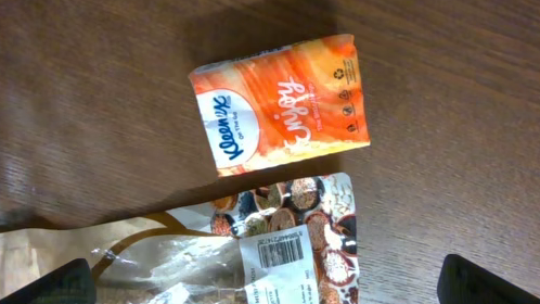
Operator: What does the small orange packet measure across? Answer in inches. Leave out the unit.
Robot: 2
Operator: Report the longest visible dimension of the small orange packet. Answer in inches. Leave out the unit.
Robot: 3
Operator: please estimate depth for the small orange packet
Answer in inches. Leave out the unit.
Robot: 6
